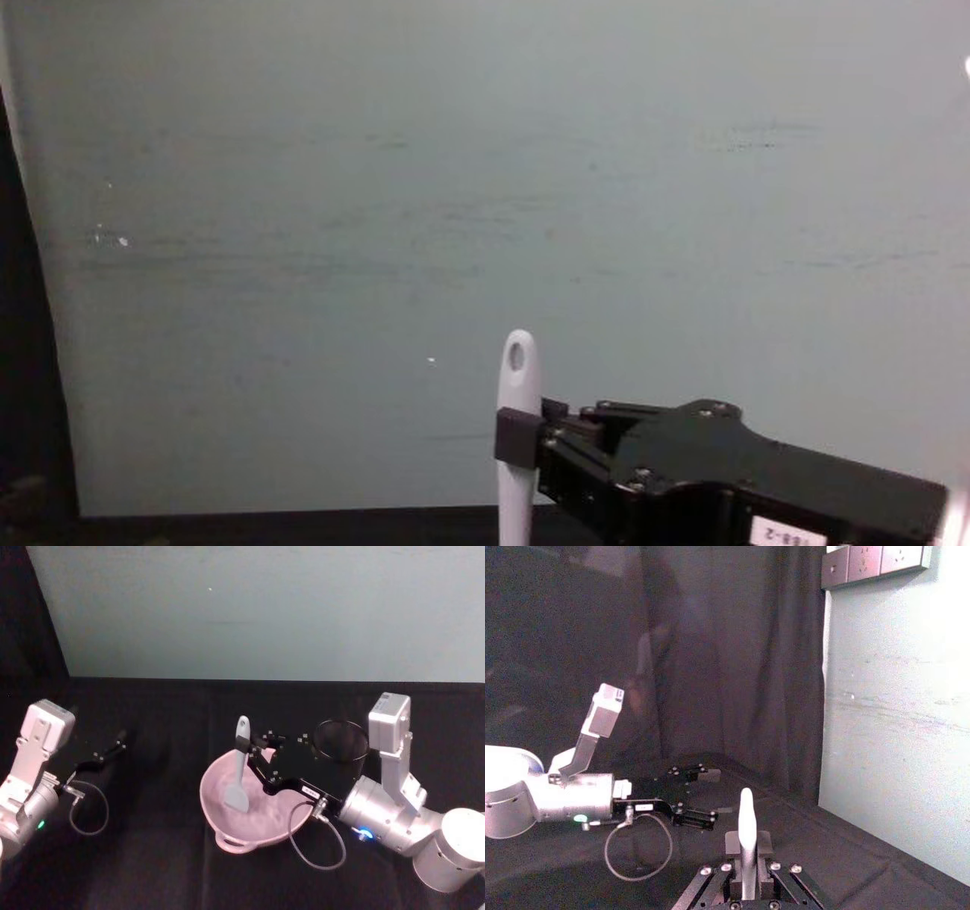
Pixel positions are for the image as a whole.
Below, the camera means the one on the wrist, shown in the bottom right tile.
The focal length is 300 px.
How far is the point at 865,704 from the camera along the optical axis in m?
0.804

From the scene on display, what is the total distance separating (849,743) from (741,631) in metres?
0.446

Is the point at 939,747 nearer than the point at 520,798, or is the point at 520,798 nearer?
the point at 520,798

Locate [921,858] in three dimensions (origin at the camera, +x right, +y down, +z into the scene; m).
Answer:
(0.478, 0.319, 0.728)

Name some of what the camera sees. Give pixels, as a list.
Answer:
- handle [745, 820]

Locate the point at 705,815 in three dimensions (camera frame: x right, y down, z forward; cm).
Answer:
(-2.7, 11.0, 37.9)

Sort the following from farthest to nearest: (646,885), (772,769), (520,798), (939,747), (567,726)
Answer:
1. (772,769)
2. (567,726)
3. (939,747)
4. (646,885)
5. (520,798)

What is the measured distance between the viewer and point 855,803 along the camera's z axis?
87.2cm

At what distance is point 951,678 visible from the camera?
62.9 centimetres

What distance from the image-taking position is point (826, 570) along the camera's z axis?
0.806 m

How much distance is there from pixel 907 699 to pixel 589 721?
0.705m

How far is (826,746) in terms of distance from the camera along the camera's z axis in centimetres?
93.4

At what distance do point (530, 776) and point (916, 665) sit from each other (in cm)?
77.4

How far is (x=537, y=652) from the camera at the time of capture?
2.240 ft

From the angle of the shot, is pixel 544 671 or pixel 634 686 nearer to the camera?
pixel 544 671

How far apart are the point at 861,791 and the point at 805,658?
41.4cm

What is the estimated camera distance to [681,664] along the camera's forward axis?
820mm

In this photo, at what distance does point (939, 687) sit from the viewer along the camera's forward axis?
650 millimetres
